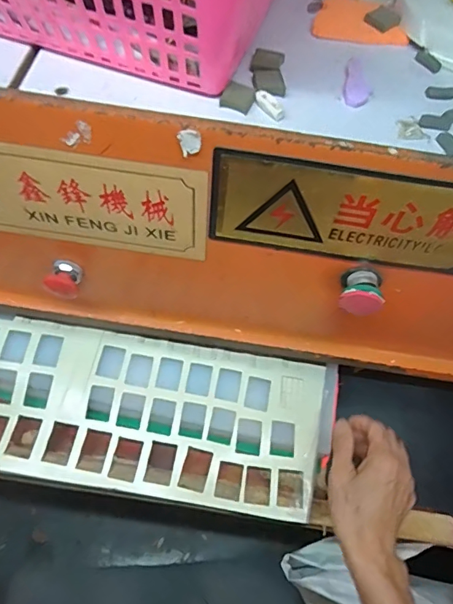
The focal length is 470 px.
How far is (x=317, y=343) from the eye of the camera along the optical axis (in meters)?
0.594

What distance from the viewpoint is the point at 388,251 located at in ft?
1.385

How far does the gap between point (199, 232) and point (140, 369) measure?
0.248 metres

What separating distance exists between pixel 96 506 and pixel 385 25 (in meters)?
1.423

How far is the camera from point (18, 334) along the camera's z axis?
0.616 m

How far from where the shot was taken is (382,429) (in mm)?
486

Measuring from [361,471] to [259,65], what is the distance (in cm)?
38.0

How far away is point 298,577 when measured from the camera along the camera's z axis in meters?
0.893

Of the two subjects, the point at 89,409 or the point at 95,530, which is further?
the point at 95,530

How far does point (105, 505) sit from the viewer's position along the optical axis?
1.416 m

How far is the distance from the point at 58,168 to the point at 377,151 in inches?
10.03

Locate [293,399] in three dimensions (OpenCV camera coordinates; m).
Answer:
(0.087, 0.126, 0.607)

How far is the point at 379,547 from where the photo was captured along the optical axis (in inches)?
16.78

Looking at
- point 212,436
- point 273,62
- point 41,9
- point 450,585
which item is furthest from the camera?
point 450,585

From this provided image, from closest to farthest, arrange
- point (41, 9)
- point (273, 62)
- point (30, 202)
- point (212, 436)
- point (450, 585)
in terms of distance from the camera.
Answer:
point (41, 9)
point (273, 62)
point (30, 202)
point (212, 436)
point (450, 585)

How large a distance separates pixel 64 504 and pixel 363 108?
4.675ft

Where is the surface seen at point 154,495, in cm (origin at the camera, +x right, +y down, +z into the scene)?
(-8.5, 22.7, 55.4)

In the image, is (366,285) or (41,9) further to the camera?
(366,285)

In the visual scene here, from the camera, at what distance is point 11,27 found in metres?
0.372

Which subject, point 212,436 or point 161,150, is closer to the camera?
point 161,150

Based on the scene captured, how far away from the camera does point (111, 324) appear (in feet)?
1.983

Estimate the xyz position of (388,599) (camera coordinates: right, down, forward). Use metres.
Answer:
(0.137, 0.252, 0.398)

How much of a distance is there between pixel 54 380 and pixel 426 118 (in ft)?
1.646
